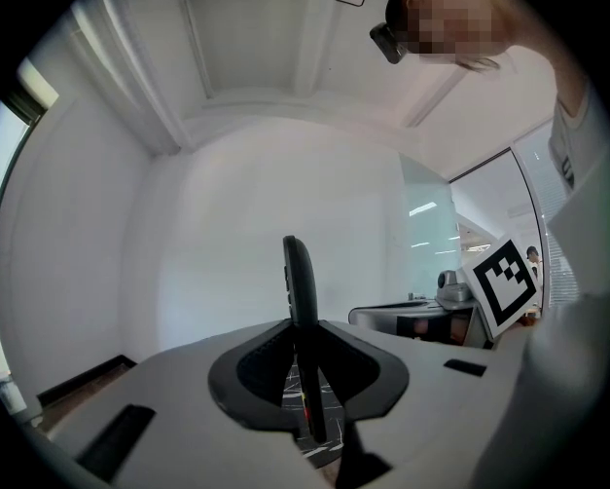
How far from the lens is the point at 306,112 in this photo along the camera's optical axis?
133.8 centimetres

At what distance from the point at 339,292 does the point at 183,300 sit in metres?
1.073

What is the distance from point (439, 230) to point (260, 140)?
182.4cm

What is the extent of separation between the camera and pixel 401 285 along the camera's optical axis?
103.2 centimetres

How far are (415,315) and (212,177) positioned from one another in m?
1.284

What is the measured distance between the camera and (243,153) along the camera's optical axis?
3.296 ft

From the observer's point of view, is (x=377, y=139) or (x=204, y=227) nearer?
(x=204, y=227)

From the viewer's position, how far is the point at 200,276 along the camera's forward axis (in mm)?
836

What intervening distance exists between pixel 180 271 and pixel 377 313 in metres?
1.153

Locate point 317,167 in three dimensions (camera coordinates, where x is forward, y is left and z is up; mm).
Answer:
(1074, -100, 608)

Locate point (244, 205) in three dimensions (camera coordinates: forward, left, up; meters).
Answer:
(0.948, 0.413, 0.272)

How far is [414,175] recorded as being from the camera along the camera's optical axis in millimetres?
1174

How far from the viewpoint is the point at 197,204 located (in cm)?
89.8

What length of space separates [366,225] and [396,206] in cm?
37.4

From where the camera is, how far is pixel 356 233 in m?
1.040

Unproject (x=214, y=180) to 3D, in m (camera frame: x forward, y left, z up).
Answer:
(0.940, 0.670, 0.476)

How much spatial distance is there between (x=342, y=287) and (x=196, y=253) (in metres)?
1.027

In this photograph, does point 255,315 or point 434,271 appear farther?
point 434,271

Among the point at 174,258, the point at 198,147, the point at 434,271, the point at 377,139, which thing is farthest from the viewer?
the point at 377,139

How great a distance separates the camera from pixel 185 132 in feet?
2.568

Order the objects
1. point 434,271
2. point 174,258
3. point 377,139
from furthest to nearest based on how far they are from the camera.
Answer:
point 377,139 → point 434,271 → point 174,258

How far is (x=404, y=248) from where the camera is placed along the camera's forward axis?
1.079 m
